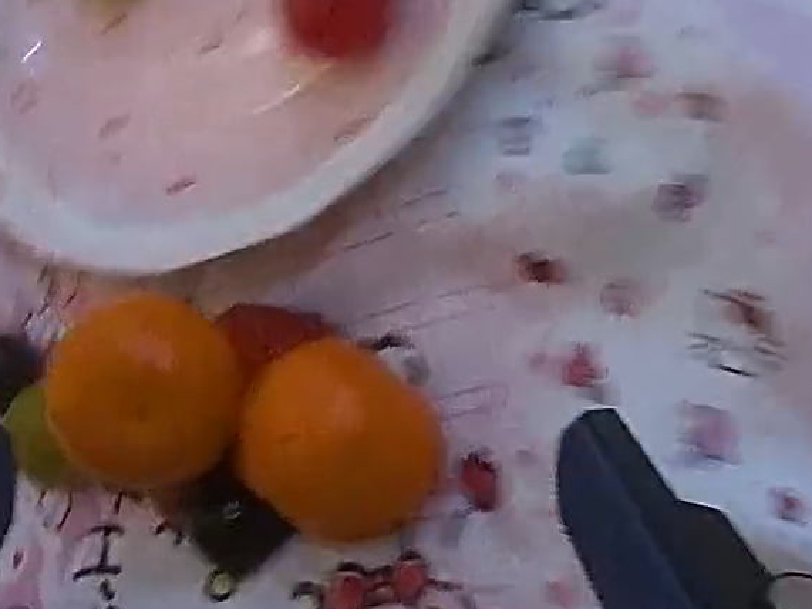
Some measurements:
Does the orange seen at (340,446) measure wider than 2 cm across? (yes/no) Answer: Yes
